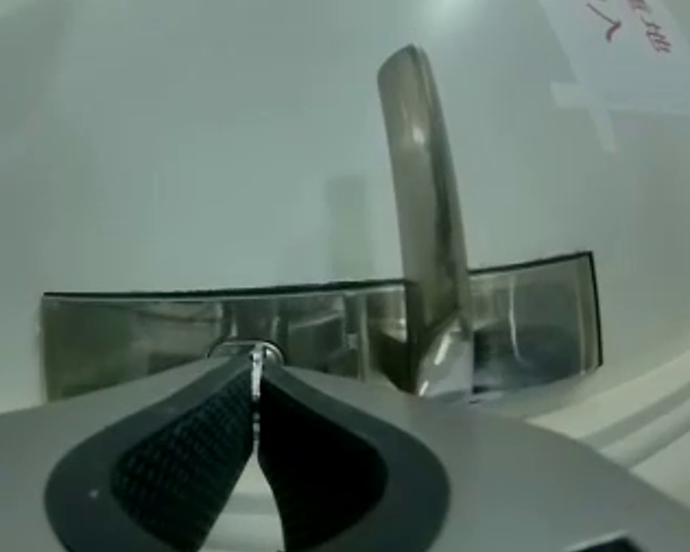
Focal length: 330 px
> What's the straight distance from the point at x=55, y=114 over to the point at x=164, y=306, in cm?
15.9
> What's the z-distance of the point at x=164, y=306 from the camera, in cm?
15.5
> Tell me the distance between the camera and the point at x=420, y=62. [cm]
10.7
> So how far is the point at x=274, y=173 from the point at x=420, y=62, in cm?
9.6
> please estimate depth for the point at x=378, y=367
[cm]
16.6
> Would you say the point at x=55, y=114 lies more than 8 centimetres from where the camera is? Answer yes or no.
yes
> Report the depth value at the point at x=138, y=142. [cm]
15.9
